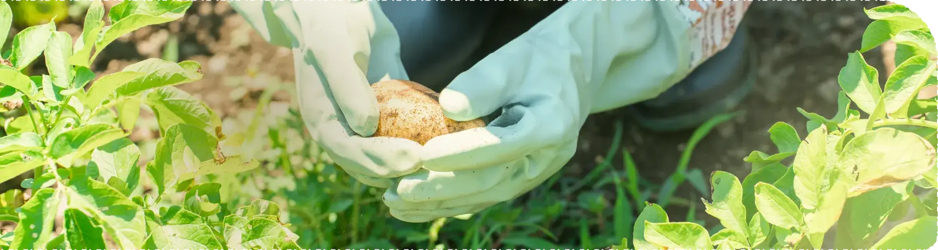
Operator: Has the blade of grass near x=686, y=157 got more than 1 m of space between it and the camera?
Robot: No
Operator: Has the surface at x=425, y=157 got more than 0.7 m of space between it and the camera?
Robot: No
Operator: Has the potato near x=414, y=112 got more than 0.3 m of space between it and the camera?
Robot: Yes
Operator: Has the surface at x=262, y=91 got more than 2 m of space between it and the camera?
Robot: No
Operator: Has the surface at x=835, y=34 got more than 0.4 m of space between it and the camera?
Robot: Yes
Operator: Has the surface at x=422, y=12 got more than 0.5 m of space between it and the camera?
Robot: Yes
